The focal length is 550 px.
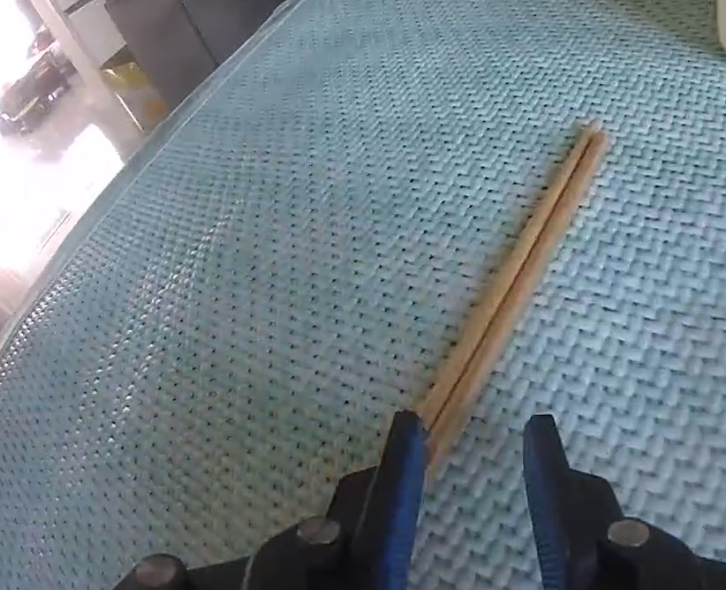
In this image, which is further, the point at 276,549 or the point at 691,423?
the point at 691,423

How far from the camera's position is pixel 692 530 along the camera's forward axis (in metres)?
0.098

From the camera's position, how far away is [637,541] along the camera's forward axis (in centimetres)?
6.9

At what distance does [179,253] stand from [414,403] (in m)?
0.159

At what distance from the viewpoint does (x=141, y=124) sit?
189.1cm

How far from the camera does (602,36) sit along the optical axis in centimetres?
22.8

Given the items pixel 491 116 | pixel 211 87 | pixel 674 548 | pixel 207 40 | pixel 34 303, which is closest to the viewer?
pixel 674 548

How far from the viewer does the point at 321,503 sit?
146 millimetres

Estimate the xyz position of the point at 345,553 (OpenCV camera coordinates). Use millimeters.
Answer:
(-4, 39, 77)

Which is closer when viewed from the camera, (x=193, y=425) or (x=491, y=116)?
(x=193, y=425)

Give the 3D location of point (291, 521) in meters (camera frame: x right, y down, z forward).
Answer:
(-0.022, 0.064, 0.146)

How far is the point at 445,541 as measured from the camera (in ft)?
0.410

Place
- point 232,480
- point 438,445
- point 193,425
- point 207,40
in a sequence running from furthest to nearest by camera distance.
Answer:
point 207,40 → point 193,425 → point 232,480 → point 438,445

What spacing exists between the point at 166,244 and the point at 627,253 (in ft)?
0.719

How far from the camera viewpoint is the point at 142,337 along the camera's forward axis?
0.760 ft

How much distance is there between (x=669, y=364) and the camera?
124 mm

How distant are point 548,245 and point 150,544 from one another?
168 millimetres

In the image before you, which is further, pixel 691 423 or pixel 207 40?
pixel 207 40

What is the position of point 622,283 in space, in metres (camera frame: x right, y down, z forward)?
(0.075, -0.003, 0.146)

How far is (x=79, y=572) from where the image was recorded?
0.168 metres

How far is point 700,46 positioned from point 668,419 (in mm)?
184

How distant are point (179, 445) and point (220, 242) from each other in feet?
0.324
